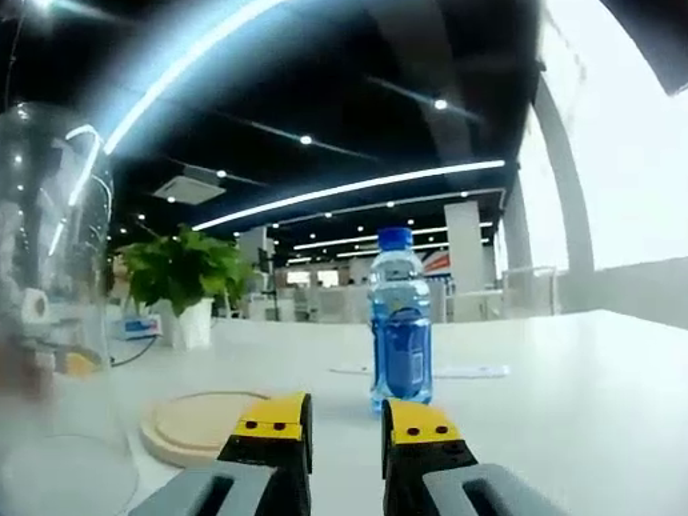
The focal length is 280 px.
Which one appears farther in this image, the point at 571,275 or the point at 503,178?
the point at 503,178

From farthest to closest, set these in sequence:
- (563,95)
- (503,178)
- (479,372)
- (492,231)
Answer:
(492,231)
(503,178)
(563,95)
(479,372)

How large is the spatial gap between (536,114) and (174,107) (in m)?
3.897

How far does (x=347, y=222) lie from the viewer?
5179mm

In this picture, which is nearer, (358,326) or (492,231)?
(358,326)

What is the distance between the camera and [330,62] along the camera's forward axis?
2.132 m

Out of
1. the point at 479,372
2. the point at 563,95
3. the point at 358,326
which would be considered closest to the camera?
the point at 479,372

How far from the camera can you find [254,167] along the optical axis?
12.088 feet

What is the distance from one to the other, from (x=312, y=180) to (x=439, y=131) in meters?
1.988

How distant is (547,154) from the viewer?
7.146 ft

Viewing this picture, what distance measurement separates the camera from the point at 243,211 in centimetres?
462.9

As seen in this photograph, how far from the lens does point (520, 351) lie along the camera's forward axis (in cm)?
45.6

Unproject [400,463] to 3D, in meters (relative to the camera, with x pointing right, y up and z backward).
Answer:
(0.015, -0.055, -0.060)

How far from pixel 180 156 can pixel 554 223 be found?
4548mm

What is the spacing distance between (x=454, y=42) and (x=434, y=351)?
260.1 centimetres

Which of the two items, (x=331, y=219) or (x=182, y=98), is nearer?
(x=182, y=98)

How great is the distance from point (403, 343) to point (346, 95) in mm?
2897

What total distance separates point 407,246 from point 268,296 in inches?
169.21

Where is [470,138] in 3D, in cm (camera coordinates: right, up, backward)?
(164.3, 157.6, -319.4)

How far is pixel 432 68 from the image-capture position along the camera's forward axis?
2.179 meters

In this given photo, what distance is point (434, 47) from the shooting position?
1.922 meters

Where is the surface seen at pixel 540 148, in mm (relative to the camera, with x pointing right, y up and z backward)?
(2163, 1215, -2387)

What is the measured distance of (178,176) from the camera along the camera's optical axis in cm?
348.1
